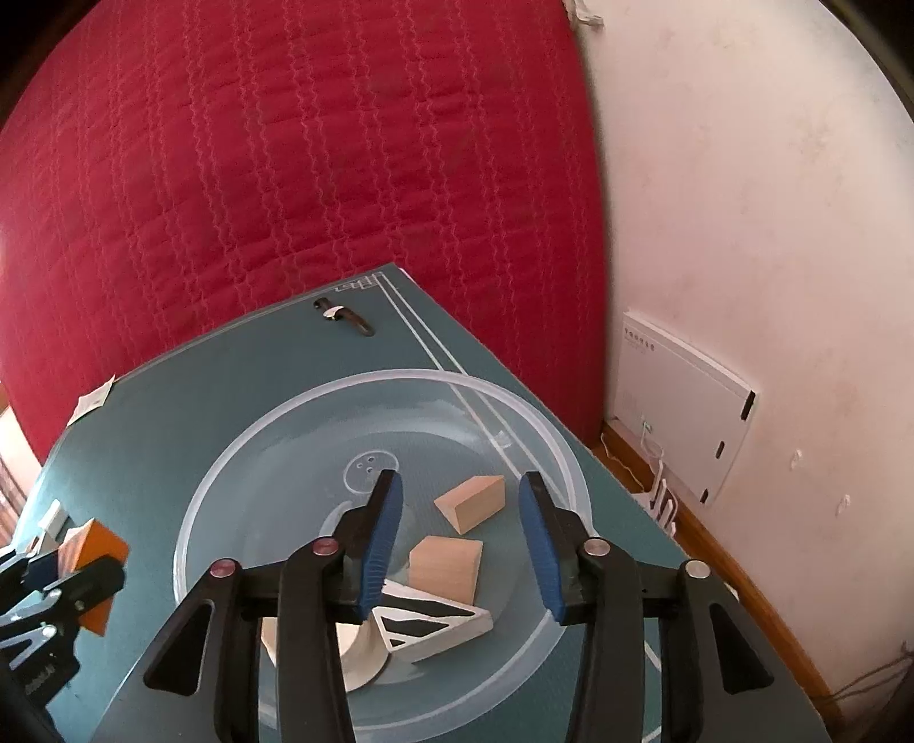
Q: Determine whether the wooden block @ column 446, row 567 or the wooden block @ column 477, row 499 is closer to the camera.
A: The wooden block @ column 446, row 567
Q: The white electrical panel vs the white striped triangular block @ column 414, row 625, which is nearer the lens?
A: The white striped triangular block
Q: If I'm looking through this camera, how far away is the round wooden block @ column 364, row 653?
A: About 11.1 centimetres
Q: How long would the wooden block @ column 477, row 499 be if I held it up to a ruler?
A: About 3.5 centimetres
